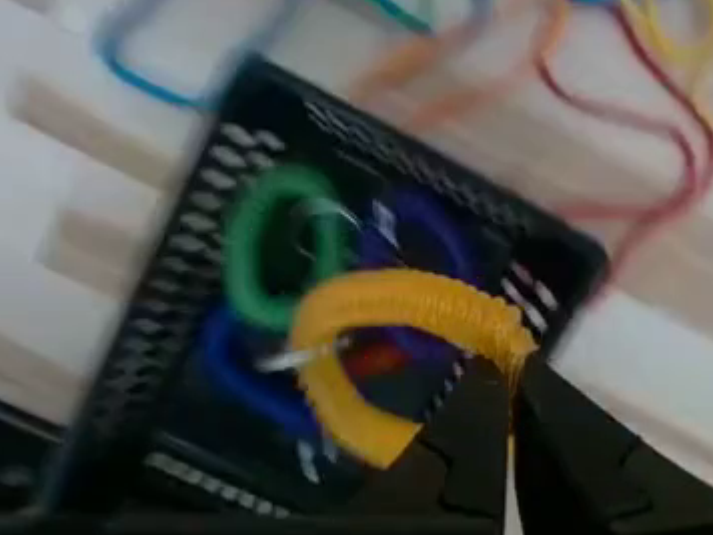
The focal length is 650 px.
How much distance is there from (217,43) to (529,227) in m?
0.12

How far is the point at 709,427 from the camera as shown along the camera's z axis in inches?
9.20

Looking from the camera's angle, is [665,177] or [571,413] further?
[665,177]

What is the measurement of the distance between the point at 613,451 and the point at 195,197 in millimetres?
140

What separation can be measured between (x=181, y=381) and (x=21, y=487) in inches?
2.23

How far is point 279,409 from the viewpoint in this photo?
227mm

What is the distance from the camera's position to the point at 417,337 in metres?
0.23

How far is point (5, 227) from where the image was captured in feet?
0.79

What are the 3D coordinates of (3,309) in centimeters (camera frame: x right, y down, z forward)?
(-12.3, 1.5, 24.7)

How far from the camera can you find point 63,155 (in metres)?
0.23

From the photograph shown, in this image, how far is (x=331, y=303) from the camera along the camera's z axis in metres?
0.13

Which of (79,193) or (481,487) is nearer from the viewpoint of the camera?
(481,487)

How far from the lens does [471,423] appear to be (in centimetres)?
7.8

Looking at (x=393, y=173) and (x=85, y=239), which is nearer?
(x=393, y=173)

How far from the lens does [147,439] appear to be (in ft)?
0.78

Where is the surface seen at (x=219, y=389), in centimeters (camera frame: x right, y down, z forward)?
(-4.8, 4.4, 23.9)

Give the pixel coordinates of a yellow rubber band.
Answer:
(385, 343)

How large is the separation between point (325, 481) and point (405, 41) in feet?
0.52
